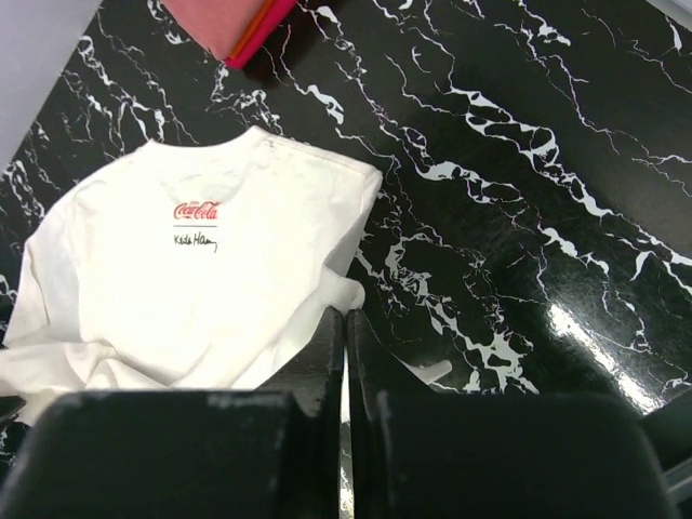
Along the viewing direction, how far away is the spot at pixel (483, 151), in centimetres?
Approx. 33.6 centimetres.
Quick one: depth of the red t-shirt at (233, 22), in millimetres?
Approx. 379 millimetres.
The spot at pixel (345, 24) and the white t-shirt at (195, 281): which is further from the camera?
The white t-shirt at (195, 281).
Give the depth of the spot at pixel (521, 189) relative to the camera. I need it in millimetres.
Approx. 324 millimetres.
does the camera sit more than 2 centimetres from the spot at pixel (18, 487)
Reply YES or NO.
YES.
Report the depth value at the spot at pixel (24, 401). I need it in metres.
Approx. 0.460 metres.
